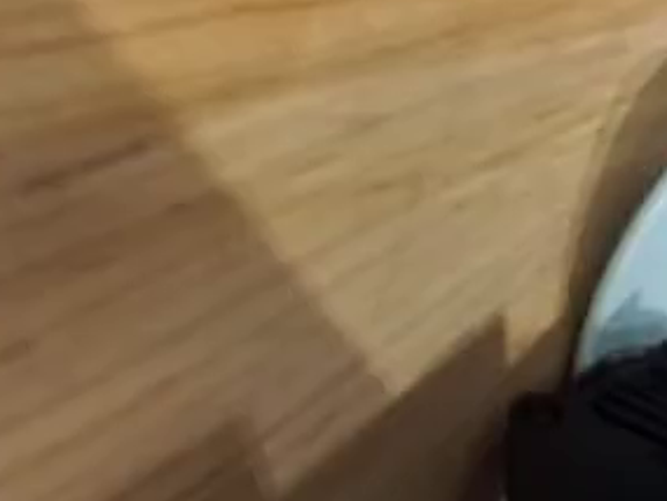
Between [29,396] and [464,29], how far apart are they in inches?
3.00

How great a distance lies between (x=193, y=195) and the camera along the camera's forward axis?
0.307 ft

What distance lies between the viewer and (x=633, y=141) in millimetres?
178

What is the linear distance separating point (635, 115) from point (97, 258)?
13.0 centimetres

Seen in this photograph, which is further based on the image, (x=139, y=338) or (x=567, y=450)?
(x=567, y=450)

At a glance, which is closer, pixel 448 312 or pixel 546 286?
pixel 448 312

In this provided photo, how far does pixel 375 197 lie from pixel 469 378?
46 millimetres

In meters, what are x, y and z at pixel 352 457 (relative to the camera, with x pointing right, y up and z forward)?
(0.003, -0.030, 0.125)

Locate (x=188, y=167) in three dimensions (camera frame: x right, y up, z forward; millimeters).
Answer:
(-14, 8, 92)

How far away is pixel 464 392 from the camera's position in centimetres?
14.6

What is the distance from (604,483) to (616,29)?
0.286 feet

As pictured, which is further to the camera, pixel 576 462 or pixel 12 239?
pixel 576 462

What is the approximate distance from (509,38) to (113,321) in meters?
0.077

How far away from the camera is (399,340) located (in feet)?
0.419

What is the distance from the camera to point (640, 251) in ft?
0.578

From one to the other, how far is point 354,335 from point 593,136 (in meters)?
0.075

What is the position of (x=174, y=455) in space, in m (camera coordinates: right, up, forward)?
(-0.017, -0.023, 0.099)

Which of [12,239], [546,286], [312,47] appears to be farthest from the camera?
[546,286]

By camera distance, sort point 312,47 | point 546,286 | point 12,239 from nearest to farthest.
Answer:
point 12,239, point 312,47, point 546,286

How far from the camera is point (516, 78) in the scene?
13.7cm

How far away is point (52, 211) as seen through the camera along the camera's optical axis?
82mm

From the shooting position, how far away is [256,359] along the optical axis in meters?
0.106

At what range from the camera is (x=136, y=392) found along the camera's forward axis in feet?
0.306
